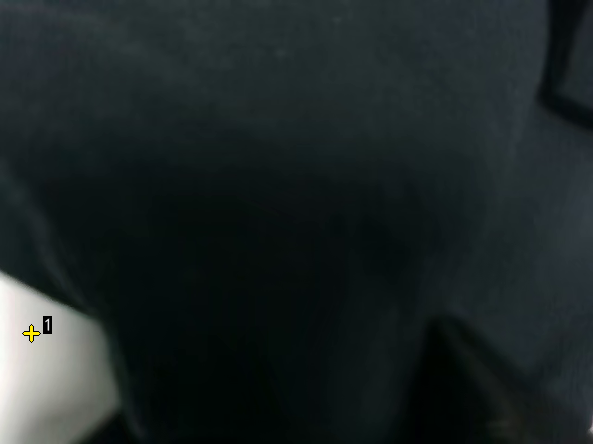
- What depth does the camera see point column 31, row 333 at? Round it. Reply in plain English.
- That's 0.10 m.
